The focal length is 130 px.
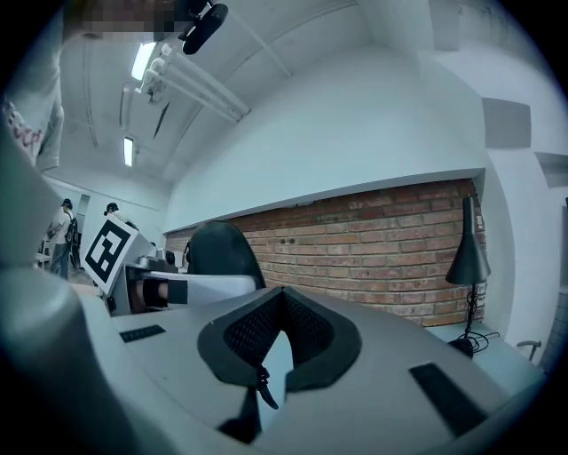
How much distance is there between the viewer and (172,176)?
299.0 cm

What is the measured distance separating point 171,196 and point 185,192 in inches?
56.78

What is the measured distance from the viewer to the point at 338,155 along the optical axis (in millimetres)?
646

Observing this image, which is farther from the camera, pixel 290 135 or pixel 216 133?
pixel 216 133

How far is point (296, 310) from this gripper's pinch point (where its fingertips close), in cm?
2.6

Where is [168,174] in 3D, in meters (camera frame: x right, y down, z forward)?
(-3.199, -1.387, 2.898)

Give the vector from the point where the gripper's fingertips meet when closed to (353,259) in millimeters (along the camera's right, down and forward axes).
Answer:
(352, 121, 515)

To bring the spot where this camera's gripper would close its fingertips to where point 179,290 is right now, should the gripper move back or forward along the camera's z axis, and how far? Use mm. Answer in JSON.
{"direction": "back", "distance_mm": 26}

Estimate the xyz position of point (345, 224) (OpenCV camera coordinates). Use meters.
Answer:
(0.326, -0.004, 0.683)

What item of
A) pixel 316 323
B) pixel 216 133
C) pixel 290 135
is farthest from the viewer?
pixel 216 133

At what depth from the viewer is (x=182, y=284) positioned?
0.082 m

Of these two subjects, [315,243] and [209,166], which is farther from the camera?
[209,166]

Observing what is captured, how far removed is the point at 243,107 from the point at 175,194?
2625mm

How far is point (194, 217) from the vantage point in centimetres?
163.0

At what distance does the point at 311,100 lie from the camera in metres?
0.865

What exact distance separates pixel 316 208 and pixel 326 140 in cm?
41.5

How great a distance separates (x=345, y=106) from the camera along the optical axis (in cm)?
67.1

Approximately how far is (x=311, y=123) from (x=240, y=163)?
2.436ft

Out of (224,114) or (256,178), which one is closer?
(256,178)

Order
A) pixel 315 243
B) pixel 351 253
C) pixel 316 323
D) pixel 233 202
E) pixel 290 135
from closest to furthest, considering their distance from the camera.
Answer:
pixel 316 323, pixel 351 253, pixel 315 243, pixel 290 135, pixel 233 202

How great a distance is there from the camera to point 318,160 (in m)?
0.716

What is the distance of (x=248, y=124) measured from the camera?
136.6 centimetres

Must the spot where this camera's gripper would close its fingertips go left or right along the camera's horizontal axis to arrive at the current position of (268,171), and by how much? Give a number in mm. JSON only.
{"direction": "left", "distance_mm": 113}

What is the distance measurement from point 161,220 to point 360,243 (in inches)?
169.32

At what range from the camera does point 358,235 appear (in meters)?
0.633

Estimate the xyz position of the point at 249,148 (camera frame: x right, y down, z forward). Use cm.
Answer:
(-33.6, -73.5, 118.0)

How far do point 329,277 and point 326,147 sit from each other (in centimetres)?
73.2
